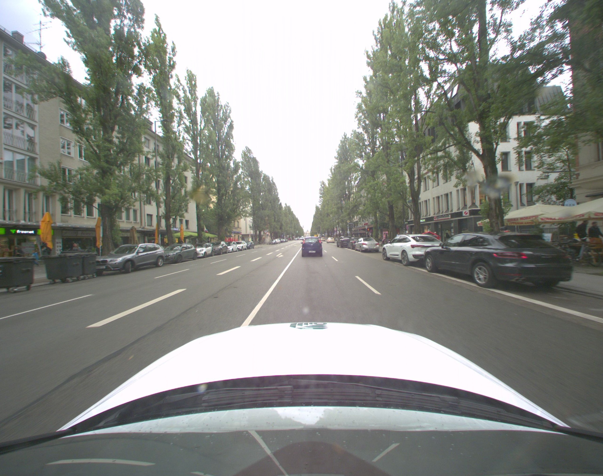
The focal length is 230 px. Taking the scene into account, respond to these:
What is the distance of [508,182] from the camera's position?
77.9 feet

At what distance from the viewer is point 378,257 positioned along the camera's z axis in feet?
53.0

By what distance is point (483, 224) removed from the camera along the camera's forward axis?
41.2 feet

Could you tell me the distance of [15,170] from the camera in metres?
18.6

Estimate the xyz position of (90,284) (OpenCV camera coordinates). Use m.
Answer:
(-8.72, 1.92, 9.60)

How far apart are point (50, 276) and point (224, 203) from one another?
28763 mm

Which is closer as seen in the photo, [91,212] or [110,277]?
[110,277]

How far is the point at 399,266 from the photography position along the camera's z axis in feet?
36.6

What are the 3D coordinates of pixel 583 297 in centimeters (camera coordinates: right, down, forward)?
(651, 137, 514)

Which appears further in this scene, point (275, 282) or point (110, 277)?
point (110, 277)

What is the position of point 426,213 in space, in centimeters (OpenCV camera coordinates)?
(1887, -362, 3393)

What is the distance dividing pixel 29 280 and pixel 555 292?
17.5 m

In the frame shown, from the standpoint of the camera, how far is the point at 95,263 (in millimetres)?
12118

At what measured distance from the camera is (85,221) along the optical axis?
2437cm

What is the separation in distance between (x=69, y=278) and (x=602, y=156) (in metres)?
29.7

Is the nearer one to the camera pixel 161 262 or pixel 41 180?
pixel 161 262

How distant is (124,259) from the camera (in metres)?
13.1

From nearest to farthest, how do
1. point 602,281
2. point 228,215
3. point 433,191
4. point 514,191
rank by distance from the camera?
point 602,281
point 514,191
point 433,191
point 228,215

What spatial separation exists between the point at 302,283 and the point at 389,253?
8.10m

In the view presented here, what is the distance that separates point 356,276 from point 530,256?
4.84 m

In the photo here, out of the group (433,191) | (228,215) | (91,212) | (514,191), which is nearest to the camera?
(514,191)

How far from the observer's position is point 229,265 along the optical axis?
13673mm

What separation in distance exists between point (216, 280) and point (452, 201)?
29473 mm
